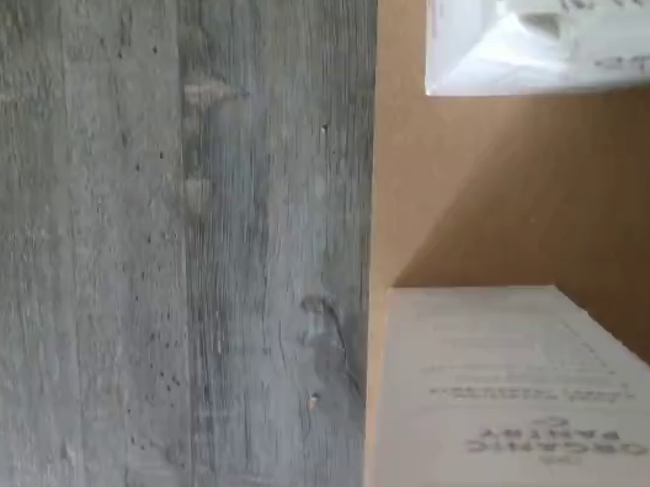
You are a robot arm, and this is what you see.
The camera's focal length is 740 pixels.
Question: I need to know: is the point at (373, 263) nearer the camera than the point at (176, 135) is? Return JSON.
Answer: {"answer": true}

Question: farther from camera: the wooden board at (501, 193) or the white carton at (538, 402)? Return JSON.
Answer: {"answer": "wooden board"}

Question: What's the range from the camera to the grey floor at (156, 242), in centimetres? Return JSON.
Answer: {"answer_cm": 36.8}

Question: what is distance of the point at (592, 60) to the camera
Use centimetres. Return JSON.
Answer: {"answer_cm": 11.8}

